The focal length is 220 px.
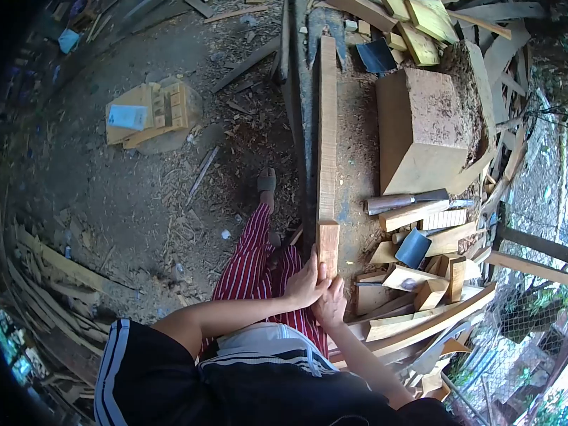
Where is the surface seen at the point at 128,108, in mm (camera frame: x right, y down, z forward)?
(-600, -391, 600)

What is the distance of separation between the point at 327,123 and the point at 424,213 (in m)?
0.352

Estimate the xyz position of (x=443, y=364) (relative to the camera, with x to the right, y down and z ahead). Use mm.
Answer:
(767, 767, 666)

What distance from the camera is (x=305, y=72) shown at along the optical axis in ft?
1.511

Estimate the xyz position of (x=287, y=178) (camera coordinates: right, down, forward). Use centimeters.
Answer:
(1.5, -18.1, 112.7)

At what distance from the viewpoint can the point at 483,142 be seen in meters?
0.371

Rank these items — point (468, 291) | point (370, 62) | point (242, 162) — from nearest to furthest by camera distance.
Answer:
point (370, 62) → point (468, 291) → point (242, 162)

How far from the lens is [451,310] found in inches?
18.62

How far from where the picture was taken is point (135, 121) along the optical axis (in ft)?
2.083

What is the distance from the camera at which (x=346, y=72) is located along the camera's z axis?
0.462 metres

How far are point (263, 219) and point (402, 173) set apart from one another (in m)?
0.599

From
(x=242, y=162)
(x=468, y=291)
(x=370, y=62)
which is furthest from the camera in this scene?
(x=242, y=162)

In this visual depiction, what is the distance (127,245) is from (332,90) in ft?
4.779

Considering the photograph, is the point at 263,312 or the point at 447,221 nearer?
the point at 263,312

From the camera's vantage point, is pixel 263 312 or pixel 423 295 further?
pixel 423 295

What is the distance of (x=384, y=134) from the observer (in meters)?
0.474

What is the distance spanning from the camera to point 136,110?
0.616 m

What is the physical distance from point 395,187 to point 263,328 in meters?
0.443

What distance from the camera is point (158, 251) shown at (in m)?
1.189

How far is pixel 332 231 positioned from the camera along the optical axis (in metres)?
0.479

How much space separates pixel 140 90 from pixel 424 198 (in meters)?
1.026

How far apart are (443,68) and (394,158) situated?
1.158 feet
